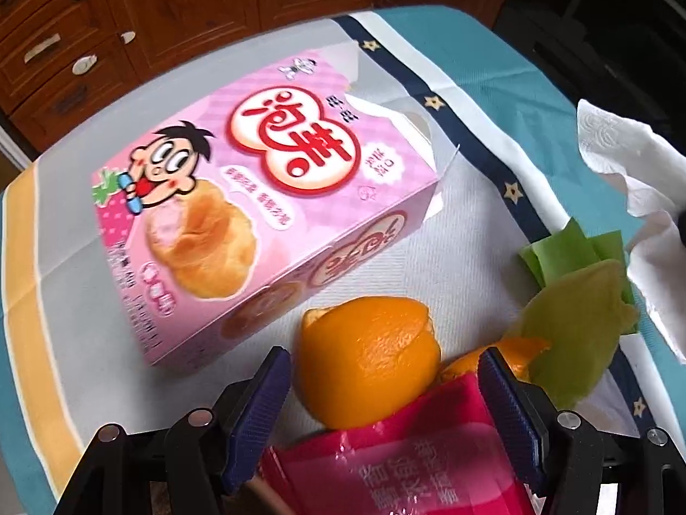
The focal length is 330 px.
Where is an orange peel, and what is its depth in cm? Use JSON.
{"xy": [369, 357], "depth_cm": 12.4}
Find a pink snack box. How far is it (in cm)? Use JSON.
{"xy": [261, 203], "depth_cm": 12.9}
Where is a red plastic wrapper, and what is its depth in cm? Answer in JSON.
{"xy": [419, 514], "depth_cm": 11.6}
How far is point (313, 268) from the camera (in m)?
0.137
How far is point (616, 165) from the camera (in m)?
0.114
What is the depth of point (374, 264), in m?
0.177
